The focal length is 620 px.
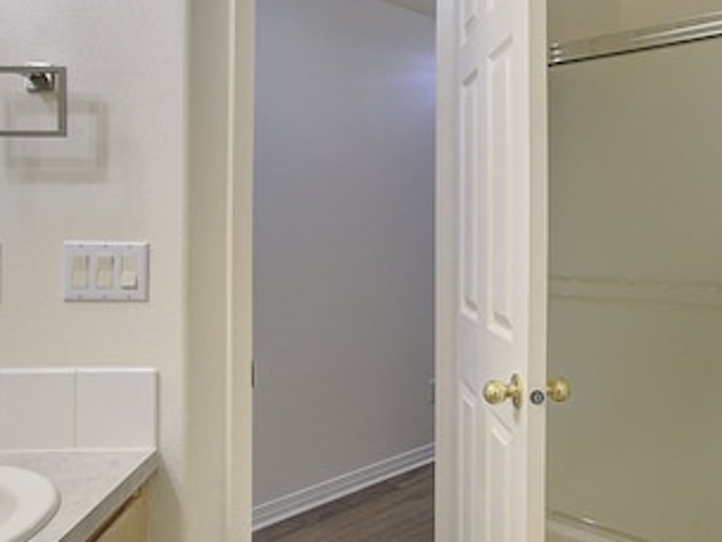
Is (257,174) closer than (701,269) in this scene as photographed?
No

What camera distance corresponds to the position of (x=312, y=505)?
2.89 metres

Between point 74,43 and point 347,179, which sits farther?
point 347,179

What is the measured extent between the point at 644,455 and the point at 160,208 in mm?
1561

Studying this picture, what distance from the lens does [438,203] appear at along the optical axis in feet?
6.10

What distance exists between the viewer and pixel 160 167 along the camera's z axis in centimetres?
125

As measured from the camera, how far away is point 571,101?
6.42 ft

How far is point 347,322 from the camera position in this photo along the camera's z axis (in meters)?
2.98

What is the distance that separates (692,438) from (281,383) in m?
1.64

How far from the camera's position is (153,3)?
1.23 metres

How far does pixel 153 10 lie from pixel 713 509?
1904mm

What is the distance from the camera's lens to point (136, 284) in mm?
1270

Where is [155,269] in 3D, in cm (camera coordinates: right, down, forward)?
(-39, -1, 127)

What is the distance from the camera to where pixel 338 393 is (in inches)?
117

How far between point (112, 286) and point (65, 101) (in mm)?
366

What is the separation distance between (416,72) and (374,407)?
1.71 meters

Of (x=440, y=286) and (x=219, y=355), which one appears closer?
(x=219, y=355)

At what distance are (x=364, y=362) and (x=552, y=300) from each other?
1.22 m

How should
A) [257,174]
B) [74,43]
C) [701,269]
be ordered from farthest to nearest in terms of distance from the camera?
[257,174] > [701,269] > [74,43]

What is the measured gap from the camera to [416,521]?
2.72 metres

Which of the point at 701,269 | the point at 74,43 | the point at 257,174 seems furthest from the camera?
the point at 257,174

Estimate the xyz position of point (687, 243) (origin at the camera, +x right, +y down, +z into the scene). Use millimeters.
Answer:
(982, -81, 1738)

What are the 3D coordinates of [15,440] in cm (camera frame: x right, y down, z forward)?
(-64, 31, 130)
